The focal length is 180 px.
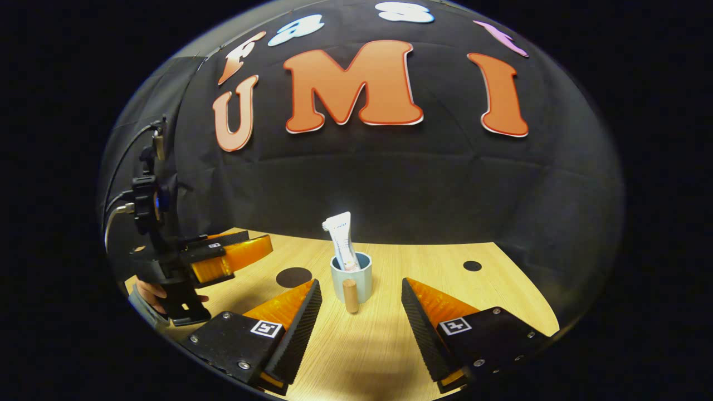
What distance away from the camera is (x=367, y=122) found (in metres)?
0.397

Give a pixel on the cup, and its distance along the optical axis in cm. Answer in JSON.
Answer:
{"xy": [358, 276], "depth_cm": 27.3}

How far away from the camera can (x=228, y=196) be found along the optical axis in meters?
0.642

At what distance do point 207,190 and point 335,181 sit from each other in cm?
67.8

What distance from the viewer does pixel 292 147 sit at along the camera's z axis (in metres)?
0.476

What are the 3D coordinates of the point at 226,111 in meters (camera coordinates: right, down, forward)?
(-0.507, -0.413, 0.457)

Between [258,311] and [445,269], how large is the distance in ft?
1.347

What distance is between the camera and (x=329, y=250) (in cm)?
51.5

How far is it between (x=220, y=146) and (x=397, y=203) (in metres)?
0.731

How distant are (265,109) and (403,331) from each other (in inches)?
27.93

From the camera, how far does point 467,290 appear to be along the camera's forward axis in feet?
0.921

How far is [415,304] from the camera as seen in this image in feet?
0.323

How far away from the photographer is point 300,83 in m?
0.371

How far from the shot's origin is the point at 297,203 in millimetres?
559

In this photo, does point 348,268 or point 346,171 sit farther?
point 346,171

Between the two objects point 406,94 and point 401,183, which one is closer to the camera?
point 406,94

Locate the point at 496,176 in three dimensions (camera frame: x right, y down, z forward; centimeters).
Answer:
(37.4, -8.9, 36.9)

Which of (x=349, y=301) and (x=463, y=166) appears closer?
(x=349, y=301)
